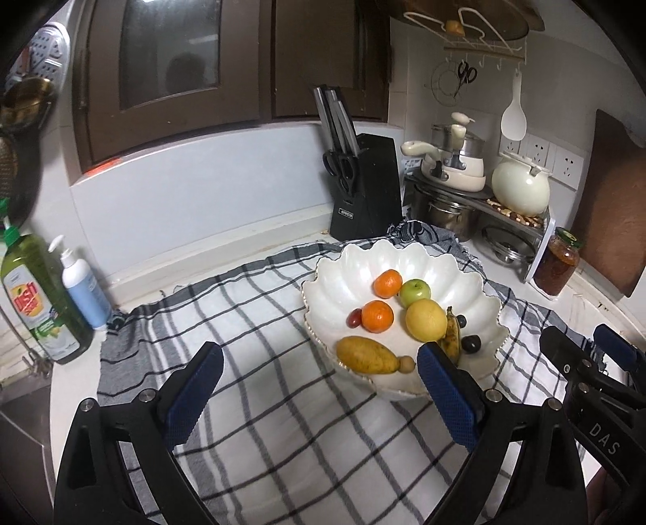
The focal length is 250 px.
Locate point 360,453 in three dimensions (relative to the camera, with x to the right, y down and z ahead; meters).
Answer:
(0.042, 0.187, 0.209)

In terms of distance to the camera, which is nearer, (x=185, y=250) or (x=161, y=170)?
(x=161, y=170)

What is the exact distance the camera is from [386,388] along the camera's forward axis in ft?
0.672

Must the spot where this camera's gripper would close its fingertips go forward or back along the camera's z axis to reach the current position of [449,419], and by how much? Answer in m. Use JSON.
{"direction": "back", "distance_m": 0.060}

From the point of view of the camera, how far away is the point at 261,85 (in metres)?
0.389

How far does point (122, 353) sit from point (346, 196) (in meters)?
0.507

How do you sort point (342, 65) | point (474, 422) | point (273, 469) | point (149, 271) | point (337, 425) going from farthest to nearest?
1. point (342, 65)
2. point (149, 271)
3. point (337, 425)
4. point (273, 469)
5. point (474, 422)

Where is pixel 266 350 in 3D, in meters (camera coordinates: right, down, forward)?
(-0.073, 0.103, 0.320)

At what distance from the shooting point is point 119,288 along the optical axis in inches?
14.13

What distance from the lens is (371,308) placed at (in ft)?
1.052

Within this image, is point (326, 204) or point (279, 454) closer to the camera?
point (279, 454)

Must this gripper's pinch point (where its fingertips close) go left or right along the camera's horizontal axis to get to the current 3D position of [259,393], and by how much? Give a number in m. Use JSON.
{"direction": "left", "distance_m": 0.073}

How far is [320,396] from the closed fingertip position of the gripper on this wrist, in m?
0.175

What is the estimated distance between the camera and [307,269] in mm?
464

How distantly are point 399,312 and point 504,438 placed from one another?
33.2 cm

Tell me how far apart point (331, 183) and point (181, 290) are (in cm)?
39.3

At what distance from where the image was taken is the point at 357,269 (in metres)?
0.402

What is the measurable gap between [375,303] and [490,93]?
626 millimetres

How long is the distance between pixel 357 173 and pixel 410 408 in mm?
388

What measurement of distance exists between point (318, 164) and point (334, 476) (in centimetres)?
54.2

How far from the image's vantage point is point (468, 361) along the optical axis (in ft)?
0.882

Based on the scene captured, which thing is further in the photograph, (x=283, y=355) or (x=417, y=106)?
(x=417, y=106)

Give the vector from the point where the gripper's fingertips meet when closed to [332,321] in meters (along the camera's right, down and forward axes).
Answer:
(0.017, 0.031, 0.210)

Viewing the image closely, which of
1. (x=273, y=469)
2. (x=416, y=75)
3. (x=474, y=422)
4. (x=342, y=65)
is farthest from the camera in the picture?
(x=416, y=75)

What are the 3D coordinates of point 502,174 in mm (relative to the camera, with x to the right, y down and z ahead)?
(416, -228, 421)

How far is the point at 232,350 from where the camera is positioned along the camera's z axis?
31.7 cm

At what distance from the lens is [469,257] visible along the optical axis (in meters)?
0.504
